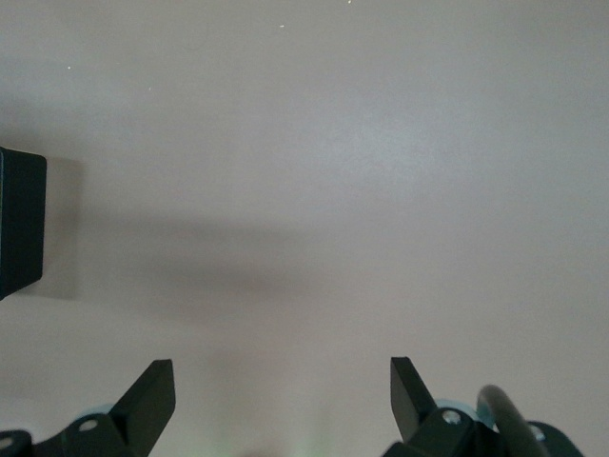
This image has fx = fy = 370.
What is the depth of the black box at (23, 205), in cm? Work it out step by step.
Actual span ~ 21.8 cm
Endpoints: (23, 152), (23, 287)
Span in the image = 287 - 152 = 135 px
Distance = focal length * actual span / span in the image = 370 * 21.8 / 135 = 59.7 cm
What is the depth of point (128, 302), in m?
0.659
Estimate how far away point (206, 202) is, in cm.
62.9
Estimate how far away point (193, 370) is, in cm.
67.3
